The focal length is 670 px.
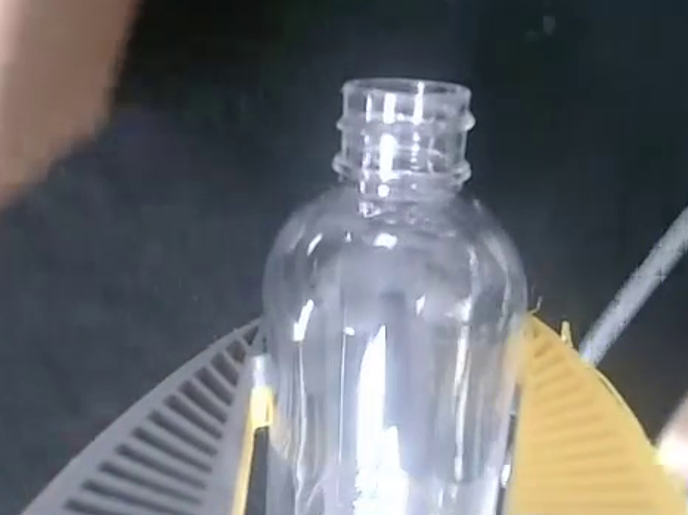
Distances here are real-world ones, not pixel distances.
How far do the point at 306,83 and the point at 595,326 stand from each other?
0.293 feet

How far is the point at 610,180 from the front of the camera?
14.6 cm

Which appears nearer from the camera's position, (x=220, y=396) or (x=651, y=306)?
(x=220, y=396)

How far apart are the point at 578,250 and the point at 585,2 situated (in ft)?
0.176

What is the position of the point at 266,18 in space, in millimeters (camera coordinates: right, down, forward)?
(-16, -48, 134)

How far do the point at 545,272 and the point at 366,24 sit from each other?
0.227ft

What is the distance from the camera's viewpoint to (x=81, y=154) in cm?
14.7

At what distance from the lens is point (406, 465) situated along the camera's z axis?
0.103m

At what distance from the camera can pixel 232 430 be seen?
0.336ft

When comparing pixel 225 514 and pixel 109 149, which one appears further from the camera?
pixel 109 149

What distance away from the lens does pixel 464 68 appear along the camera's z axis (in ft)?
0.449

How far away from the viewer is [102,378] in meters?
0.171

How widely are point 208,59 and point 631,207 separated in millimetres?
97

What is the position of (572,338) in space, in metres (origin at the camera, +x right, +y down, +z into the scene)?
(0.055, 0.020, 0.162)

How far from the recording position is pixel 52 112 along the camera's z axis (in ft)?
0.341

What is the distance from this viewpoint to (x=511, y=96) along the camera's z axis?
0.139 m
